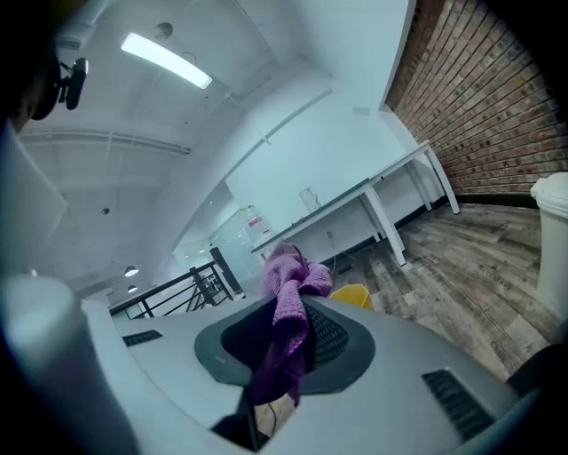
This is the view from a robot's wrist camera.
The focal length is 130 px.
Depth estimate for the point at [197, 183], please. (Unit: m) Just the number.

2.394

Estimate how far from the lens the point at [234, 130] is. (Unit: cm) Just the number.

193.4

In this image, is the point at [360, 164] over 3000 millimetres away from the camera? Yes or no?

no

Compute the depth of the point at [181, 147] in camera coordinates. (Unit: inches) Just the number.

85.0

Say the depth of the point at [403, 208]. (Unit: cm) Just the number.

138.3

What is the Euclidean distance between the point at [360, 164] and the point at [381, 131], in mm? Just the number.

549

